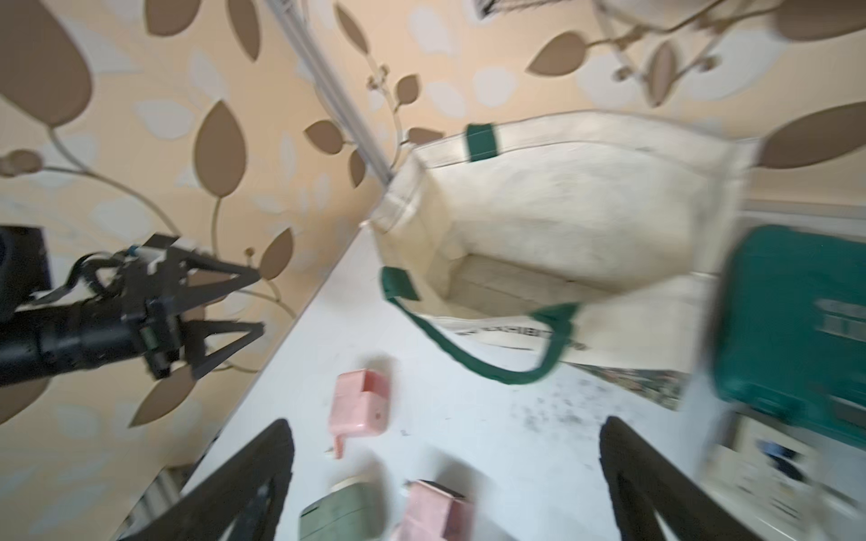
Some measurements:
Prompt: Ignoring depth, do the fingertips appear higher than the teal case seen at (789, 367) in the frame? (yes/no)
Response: no

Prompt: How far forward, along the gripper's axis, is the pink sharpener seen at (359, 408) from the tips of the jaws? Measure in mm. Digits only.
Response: 235

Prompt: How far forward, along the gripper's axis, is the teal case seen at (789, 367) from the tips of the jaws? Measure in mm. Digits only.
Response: 143

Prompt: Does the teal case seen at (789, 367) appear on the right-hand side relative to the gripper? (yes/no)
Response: yes

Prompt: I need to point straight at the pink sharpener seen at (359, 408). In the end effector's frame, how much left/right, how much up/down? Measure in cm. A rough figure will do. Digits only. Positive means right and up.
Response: (-11, -27)

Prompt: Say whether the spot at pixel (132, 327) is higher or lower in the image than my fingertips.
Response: higher

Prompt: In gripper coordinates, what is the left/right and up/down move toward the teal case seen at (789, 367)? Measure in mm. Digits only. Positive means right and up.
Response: (313, -105)

